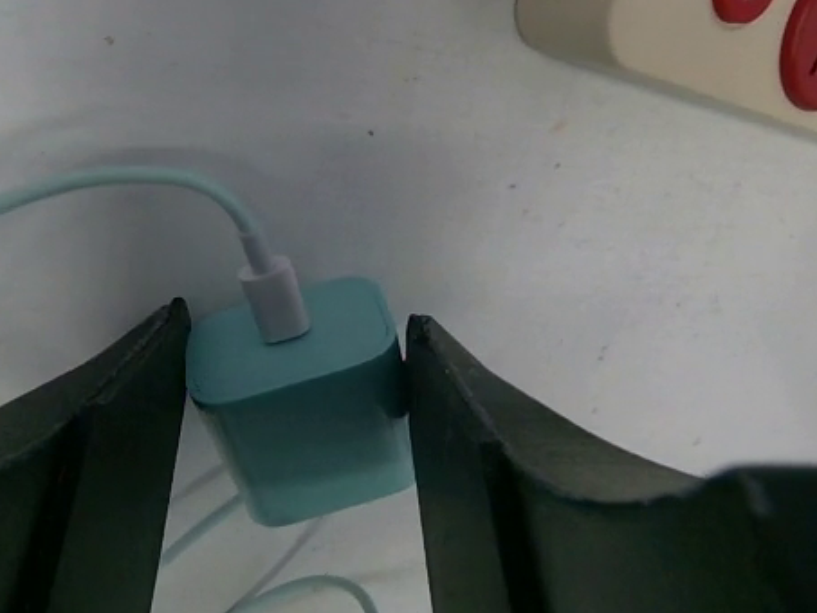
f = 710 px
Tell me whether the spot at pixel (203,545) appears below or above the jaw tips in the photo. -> below
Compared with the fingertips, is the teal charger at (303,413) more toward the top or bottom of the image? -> bottom
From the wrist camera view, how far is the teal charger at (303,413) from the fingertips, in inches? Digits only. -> 0.8
